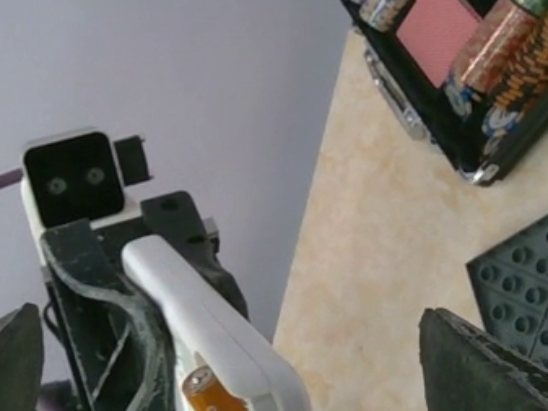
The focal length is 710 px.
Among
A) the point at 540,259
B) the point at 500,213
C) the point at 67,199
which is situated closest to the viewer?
the point at 67,199

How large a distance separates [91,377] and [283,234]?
23.25 inches

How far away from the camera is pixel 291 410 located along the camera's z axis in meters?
0.143

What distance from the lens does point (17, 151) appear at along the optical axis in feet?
2.197

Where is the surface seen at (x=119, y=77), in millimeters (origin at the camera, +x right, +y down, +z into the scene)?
(-156, -129, 705)

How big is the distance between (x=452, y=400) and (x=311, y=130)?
72.9cm

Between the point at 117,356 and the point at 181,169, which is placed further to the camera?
the point at 181,169

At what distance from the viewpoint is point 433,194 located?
2.047ft

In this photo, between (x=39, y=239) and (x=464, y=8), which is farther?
(x=464, y=8)

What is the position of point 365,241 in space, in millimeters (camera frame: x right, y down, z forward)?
(88, 35, 691)

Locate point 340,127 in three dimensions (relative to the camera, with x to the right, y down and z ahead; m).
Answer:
(0.070, -0.083, 0.756)

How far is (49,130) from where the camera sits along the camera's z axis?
0.681m

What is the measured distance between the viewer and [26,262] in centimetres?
69.5

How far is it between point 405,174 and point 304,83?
210 mm

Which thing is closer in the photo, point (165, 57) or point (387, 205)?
point (387, 205)

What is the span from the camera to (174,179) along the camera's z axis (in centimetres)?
75.8

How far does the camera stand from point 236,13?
0.755m

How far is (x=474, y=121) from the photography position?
570 mm

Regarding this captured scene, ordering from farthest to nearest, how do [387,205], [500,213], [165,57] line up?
[165,57], [387,205], [500,213]

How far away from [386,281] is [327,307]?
0.090 m

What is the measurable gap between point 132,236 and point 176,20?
47.2 cm

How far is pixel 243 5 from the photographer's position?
75.7 centimetres

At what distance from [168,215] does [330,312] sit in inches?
17.64
